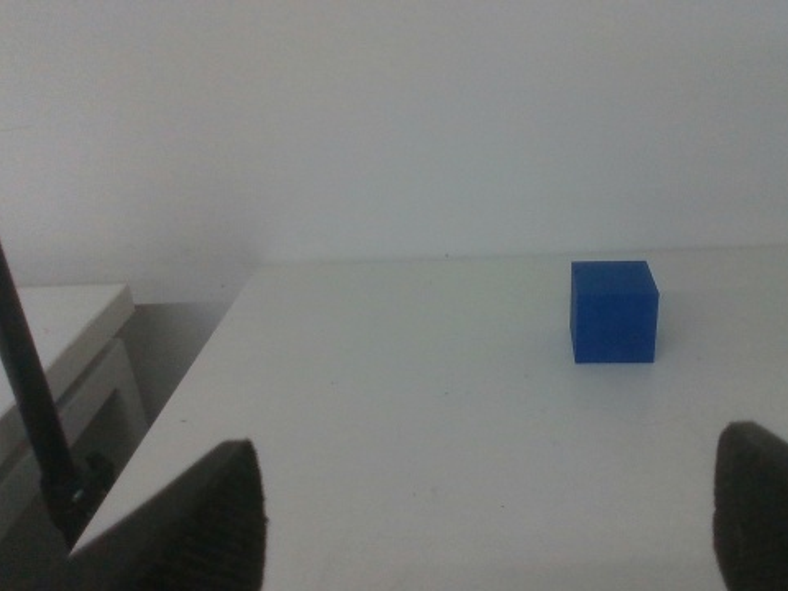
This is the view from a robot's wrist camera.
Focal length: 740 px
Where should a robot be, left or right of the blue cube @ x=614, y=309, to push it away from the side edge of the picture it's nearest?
right
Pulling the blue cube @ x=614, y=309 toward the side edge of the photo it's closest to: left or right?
right
